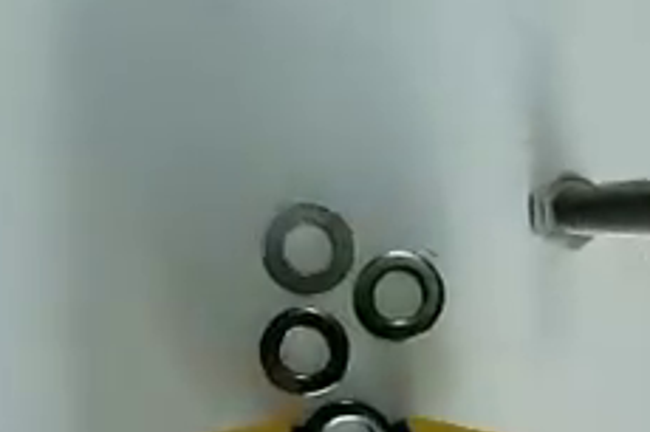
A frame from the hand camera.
- Quick check: width of the small metal washer at pixel x=394, y=264? I need it in centimetres. Leave out the unit.
= 1.9
- Work out how far the small metal washer at pixel x=394, y=264 is from the camera's viewpoint. I need it in centimetres. Leave out the unit.
= 12.5
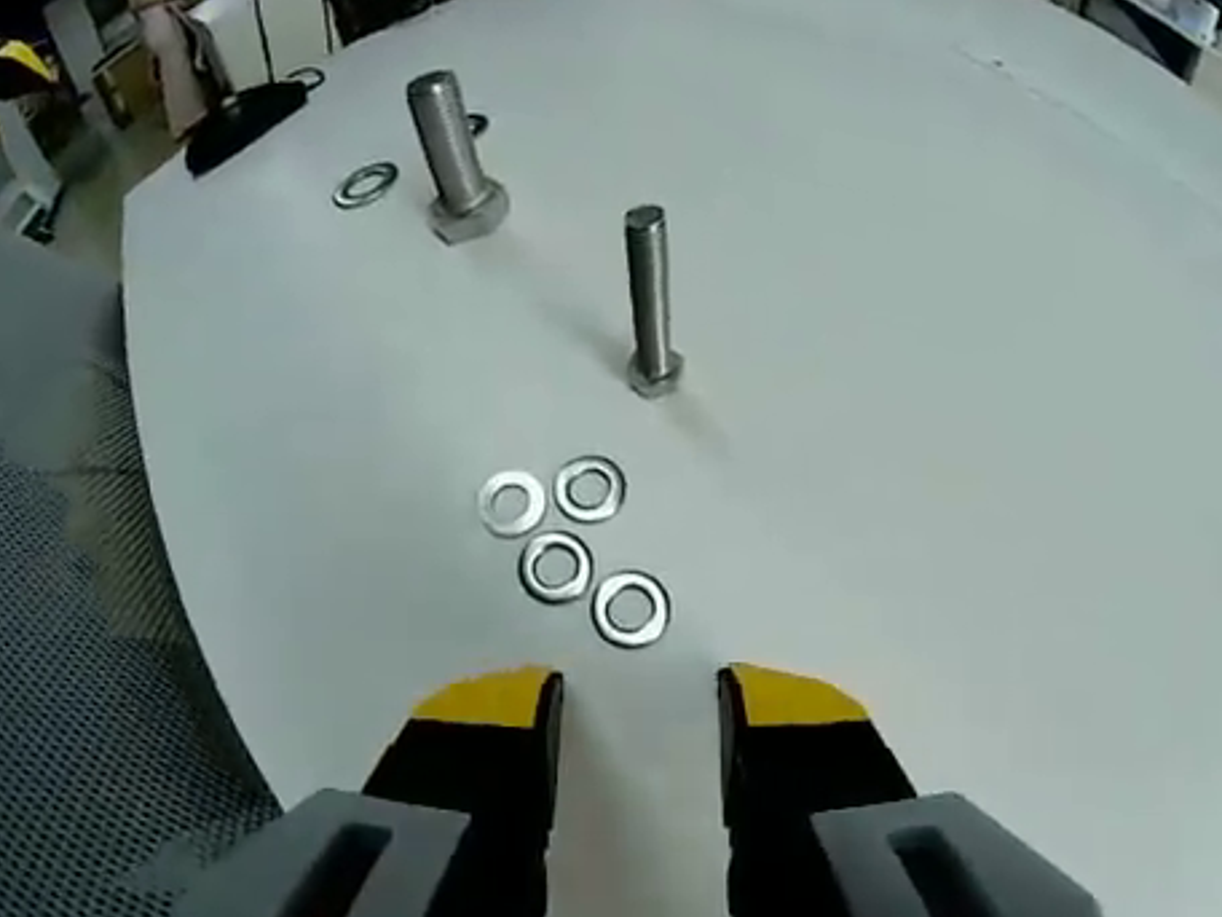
- Work out how far the small metal washer at pixel x=647, y=634 is from the camera's viewpoint. I need it in centimetres. Leave out the unit.
= 13.0
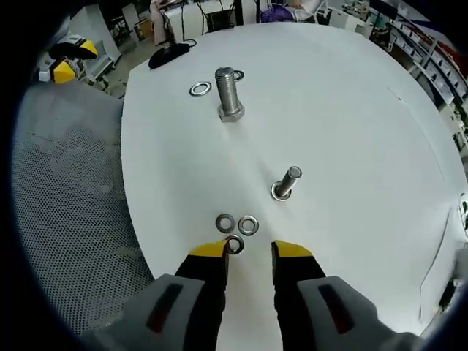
- Work out how far the small metal washer at pixel x=247, y=219 is from the camera's viewpoint. I need it in centimetres. Leave out the unit.
= 14.3
